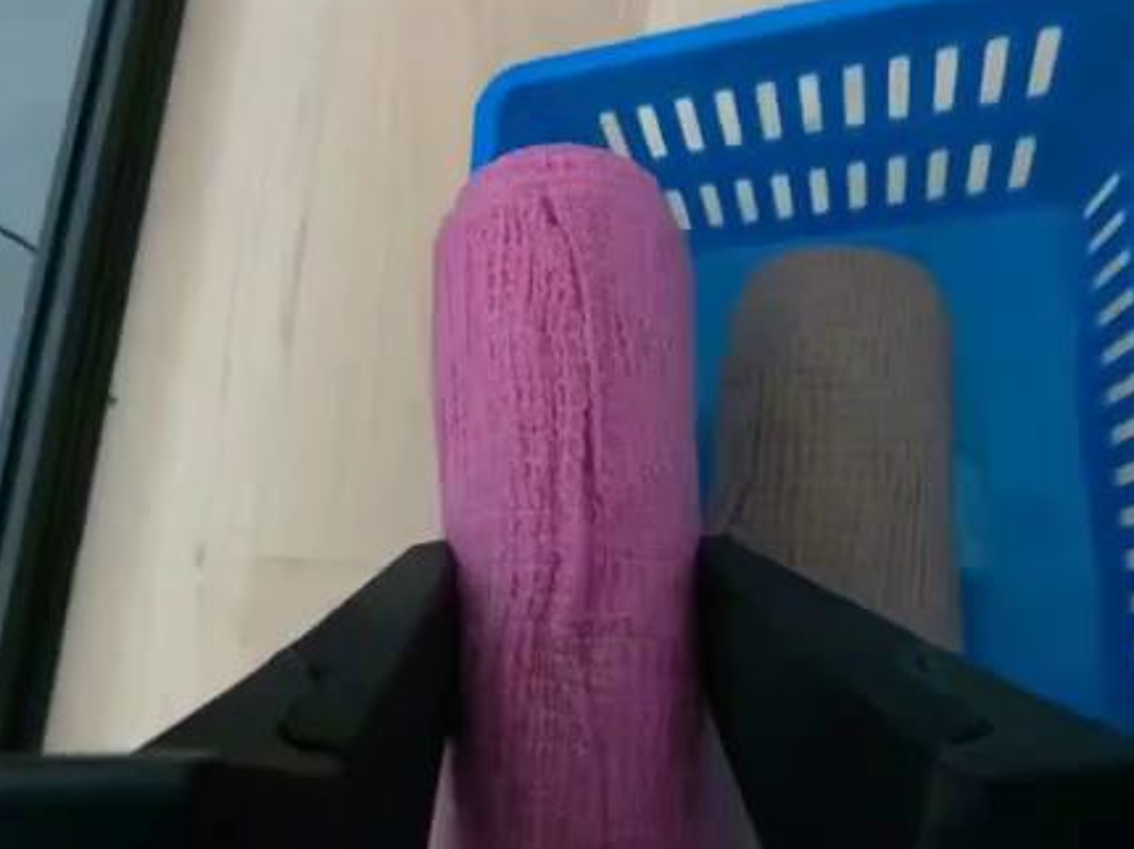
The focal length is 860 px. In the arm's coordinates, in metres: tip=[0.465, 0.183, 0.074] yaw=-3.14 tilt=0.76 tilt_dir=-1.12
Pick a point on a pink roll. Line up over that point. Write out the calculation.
Pink roll: pixel (565, 465)
Where the gripper would land: (574, 567)
Error right in the picture ≈ 0.005 m
Error up in the picture ≈ 0.008 m
Picture right, in the arm's axes = (cos(yaw), sin(yaw)) = (cos(-3.14), sin(-3.14)) = (-1.000, -0.002)
Picture up, in the arm's axes = (-sin(yaw), cos(yaw)) = (0.002, -1.000)
Move = error right * picture right + error up * picture up = 0.005 * (-1.000, -0.002) + 0.008 * (0.002, -1.000) = (-0.005, -0.008) m
Target = tip + move = (0.465, 0.183) + (-0.005, -0.008) = (0.460, 0.175) m
Distance to move = sqrt((-0.005)^2 + (-0.008)^2) = 0.009 m
Already lined up (within 0.02 m)? 0.009 < 0.02, so yes
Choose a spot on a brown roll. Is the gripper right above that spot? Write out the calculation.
Brown roll: pixel (837, 436)
Where the gripper would land: (574, 567)
Error right in the picture ≈ 0.033 m
Error up in the picture ≈ 0.021 m
Picture right, in the arm's axes = (cos(yaw), sin(yaw)) = (cos(-3.14), sin(-3.14)) = (-1.000, -0.002)
Picture up, in the arm's axes = (-sin(yaw), cos(yaw)) = (0.002, -1.000)
Move = error right * picture right + error up * picture up = 0.033 * (-1.000, -0.002) + 0.021 * (0.002, -1.000) = (-0.033, -0.021) m
Target = tip + move = (0.465, 0.183) + (-0.033, -0.021) = (0.432, 0.162) m
Distance to move = sqrt((-0.033)^2 + (-0.021)^2) = 0.039 m
Lined up (within 0.02 m)? 0.039 >= 0.02, so no
